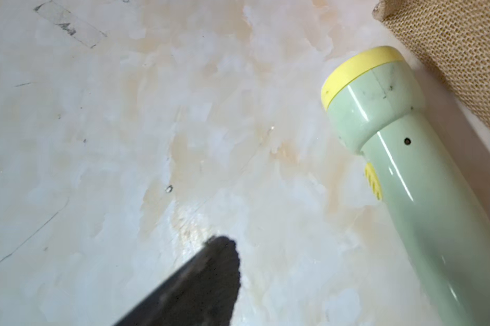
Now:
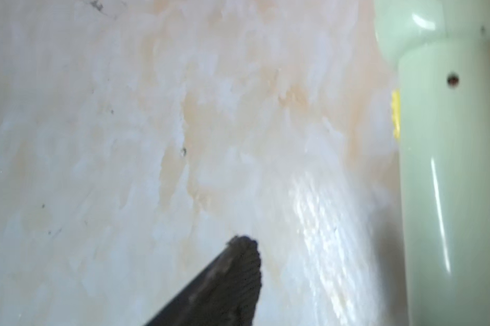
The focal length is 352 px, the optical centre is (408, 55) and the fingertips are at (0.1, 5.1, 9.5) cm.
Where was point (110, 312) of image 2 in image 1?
out of view
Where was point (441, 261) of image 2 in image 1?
[415, 278]
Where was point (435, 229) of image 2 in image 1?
[405, 254]
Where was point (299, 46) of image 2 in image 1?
[292, 111]
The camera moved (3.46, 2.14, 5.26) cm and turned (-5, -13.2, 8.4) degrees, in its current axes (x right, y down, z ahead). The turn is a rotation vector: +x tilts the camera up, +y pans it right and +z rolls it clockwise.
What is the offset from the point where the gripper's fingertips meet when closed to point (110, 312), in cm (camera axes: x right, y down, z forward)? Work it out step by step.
In image 1: out of view, so can't triangulate
Depth by eye ~ 15.2 cm
Right of the camera ~ -12.9 cm
Down from the camera ~ 10.4 cm
From the fingertips = (right, down, depth) - fingertips = (-12.9, 10.4, 15.2) - (0.1, 5.1, 9.5) = (-13.0, 5.3, 5.7) cm
Between the fingers? no
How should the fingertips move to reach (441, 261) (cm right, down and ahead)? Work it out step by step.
In image 1: (415, 278)
Lens distortion: small
Corrected for the turn = (415, 278) rotated by (5, 13.2, -8.4) degrees = (526, 236)
Disparity in x = 526 - 441 = 85 px
Pixels from centre = 526 - 408 = 118 px
Depth = (focal length * move right - pixels from centre * move ahead) / disparity = (352 * 3.46 - 118 * 5.26) / 85 = (1217.92 - 620.68) / 85 = 597.24 / 85 = 7.0 cm
Right of the camera ~ 0.7 cm
Down from the camera ~ 3.9 cm
From the fingertips = (right, down, depth) - fingertips = (0.7, 3.9, 7.0) - (0.1, 5.1, 9.5) = (0.6, -1.2, -2.5) cm
Between the fingers? no
